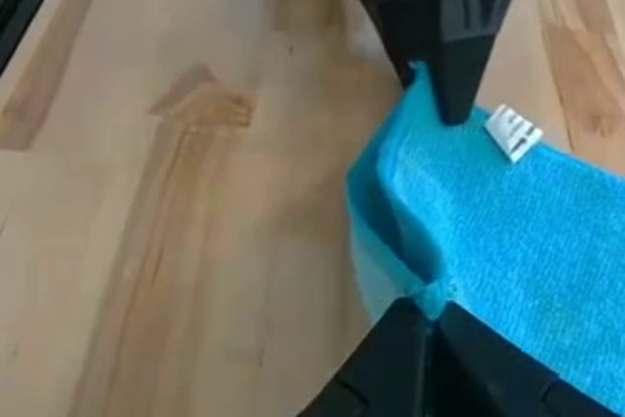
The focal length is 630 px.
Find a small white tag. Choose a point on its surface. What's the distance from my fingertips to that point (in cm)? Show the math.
Where the fingertips would meet: pixel (439, 329), depth ≈ 10.9 cm
Small white tag: pixel (511, 134), depth ≈ 25.5 cm
Forward = object depth - fingertip depth = 25.5 - 10.9 = 14.6 cm
Right of the fingertips ≈ 4.4 cm
Down from the fingertips ≈ -5.4 cm
Straight-line distance = sqrt(forward^2 + right^2 + down^2) = sqrt(14.6^2 + 4.4^2 + (-5.4)^2) = 16.2 cm
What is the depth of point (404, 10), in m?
0.247
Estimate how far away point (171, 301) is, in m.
0.196
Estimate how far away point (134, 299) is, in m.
0.195
